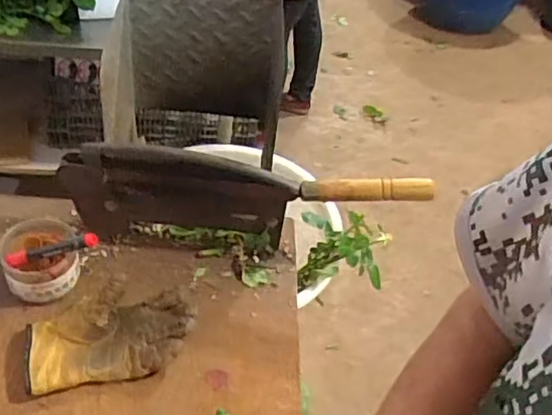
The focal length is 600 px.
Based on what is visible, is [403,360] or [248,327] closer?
[248,327]

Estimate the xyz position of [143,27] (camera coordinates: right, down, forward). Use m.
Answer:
(-0.220, -0.299, 0.977)

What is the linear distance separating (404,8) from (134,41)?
6.733ft

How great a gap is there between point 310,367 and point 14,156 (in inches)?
36.85

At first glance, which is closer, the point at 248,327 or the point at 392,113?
the point at 248,327

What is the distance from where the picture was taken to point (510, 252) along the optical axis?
0.403 m

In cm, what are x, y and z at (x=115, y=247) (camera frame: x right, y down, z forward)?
(-23.5, 5.8, 86.5)

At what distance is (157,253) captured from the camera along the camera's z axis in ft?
2.853

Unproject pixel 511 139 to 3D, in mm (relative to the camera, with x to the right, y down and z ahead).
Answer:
(845, -247, 2212)

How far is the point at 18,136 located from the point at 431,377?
1.344 meters

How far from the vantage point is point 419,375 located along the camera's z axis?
0.437 meters

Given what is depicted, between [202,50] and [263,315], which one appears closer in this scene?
[263,315]

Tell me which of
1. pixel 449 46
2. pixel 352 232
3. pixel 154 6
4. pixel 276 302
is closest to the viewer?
pixel 276 302

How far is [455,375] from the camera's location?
0.423m

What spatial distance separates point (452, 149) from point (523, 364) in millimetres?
1957

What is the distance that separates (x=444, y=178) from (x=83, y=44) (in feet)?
4.239

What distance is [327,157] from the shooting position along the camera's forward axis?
6.872 feet

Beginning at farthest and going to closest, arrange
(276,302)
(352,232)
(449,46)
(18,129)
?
1. (449,46)
2. (18,129)
3. (352,232)
4. (276,302)

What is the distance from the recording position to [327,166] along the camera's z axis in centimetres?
207.2

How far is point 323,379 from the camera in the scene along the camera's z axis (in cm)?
155.3

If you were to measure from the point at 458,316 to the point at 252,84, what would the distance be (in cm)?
72.1

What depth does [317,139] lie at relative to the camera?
215.1 centimetres

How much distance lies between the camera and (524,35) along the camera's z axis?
260.3 centimetres
